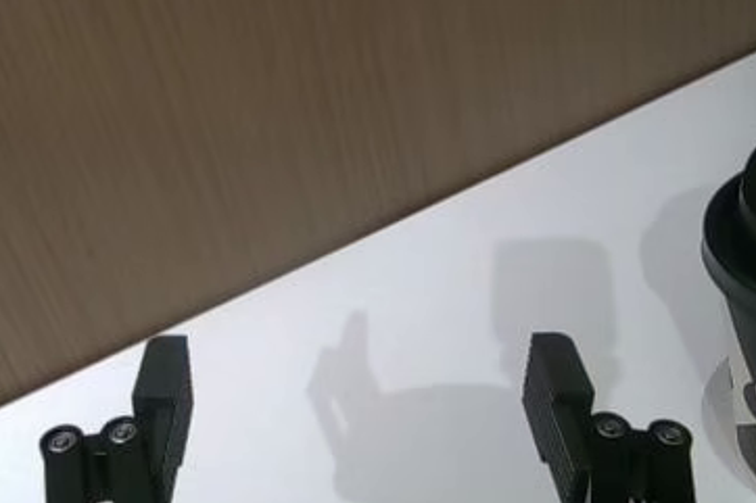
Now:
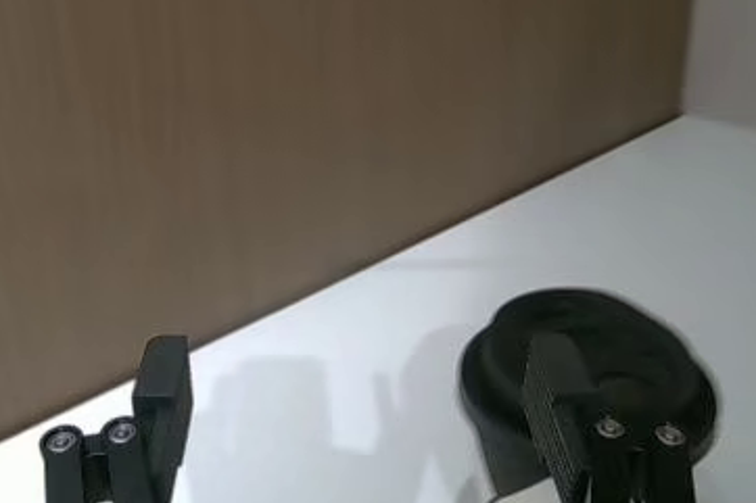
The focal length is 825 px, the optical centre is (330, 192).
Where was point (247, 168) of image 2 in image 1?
[424, 28]
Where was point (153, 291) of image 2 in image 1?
[327, 166]
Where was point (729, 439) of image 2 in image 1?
out of view
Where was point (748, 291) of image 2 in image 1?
out of view
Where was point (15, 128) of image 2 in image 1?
out of view
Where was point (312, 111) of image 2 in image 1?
out of view
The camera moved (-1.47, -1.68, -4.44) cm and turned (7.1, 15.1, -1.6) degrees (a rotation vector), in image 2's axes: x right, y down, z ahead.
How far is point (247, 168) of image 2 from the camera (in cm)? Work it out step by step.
Match in image 1: (424, 28)
Lens distortion: small
Without the rotation = (424, 28) rotated by (-7.1, -15.1, 1.6) degrees = (208, 132)
Disparity in x = 208 - 247 = -39 px
Pixels from centre = 208 - 330 = -122 px
Depth = (focal length × move right - pixels from centre × move ahead) / disparity = (825 × (-1.47) - (-122) × (-4.44)) / (-39) = (-1212.75 - 541.68) / (-39) = -1754.43 / (-39) = 45.0 cm
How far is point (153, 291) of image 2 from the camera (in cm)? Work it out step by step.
Match in image 1: (327, 166)
Lens distortion: small
Without the rotation = (327, 166) rotated by (-7.1, -15.1, 1.6) degrees = (103, 267)
Disparity in x = 103 - 153 = -50 px
Pixels from centre = 103 - 330 = -227 px
Depth = (focal length × move right - pixels from centre × move ahead) / disparity = (825 × (-1.47) - (-227) × (-4.44)) / (-50) = (-1212.75 - 1007.88) / (-50) = -2220.63 / (-50) = 44.4 cm
